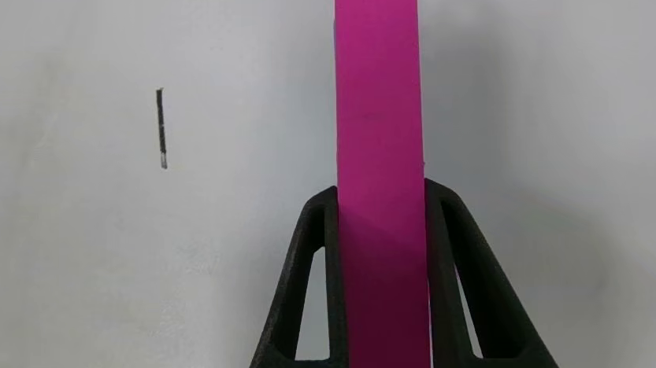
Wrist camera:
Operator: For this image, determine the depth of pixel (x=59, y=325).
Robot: The depth is 0.149 m.
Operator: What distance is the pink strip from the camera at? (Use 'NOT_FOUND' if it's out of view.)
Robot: 0.123 m or so.
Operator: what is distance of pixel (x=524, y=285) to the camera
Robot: Around 0.144 m.
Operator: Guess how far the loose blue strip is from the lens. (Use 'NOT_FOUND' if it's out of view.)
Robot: NOT_FOUND
